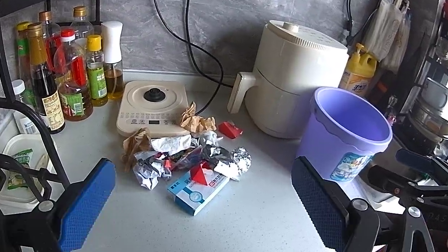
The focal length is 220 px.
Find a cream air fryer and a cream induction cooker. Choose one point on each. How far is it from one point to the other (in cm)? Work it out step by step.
Cream air fryer: pixel (297, 60), depth ~ 42.5 cm
Cream induction cooker: pixel (153, 105), depth ~ 54.1 cm
Offset across the image ~ 33.1 cm
Depth offset = 54.1 - 42.5 = 11.6 cm
Straight-line distance = sqrt(offset across the image**2 + depth offset**2) = sqrt(33.1**2 + 11.6**2) = 35.1 cm
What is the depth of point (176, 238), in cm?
29.3
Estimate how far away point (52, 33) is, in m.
0.432
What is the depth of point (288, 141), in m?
0.529
